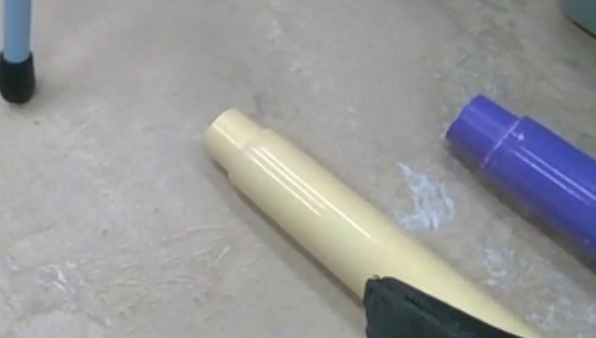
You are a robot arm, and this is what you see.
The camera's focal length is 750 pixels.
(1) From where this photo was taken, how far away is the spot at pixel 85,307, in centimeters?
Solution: Approximately 33.2 centimeters
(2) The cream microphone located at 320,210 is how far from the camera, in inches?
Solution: Approximately 12.5 inches
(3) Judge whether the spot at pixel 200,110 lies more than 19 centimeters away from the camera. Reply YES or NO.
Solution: YES
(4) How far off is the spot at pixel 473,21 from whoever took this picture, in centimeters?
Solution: Approximately 38.1 centimeters
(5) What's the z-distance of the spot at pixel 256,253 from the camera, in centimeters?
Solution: Approximately 34.1 centimeters
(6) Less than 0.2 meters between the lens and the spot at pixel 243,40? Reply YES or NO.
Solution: NO
